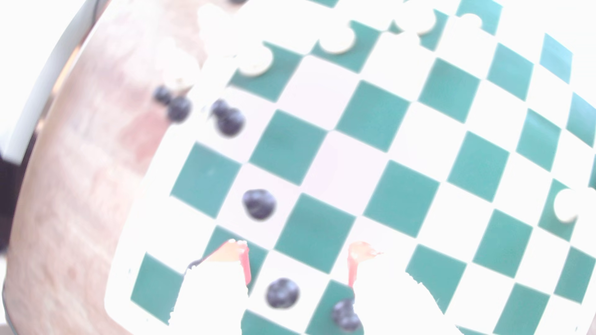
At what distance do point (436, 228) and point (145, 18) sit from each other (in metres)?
0.261

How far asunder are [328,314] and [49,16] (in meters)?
0.389

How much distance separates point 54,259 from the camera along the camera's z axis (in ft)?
0.741

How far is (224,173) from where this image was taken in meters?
0.226

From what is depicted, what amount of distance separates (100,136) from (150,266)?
0.103m

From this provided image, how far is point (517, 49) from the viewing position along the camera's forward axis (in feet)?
0.743

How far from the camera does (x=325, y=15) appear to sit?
0.239 meters

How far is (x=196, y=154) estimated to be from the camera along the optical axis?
229 mm

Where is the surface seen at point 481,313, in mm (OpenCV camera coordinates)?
(103, 85, 199)

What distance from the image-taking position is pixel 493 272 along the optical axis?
20.3 centimetres

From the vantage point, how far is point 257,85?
0.766ft

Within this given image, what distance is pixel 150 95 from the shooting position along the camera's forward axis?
0.786ft

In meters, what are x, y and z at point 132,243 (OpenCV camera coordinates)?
(-0.119, 0.045, 0.223)

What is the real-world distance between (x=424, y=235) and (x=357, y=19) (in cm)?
14.6

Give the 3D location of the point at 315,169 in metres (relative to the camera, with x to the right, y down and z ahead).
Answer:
(0.002, -0.003, 0.222)

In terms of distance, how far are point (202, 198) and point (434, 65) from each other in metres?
0.168

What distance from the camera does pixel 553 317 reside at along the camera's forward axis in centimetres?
19.2

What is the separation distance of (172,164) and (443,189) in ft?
0.547
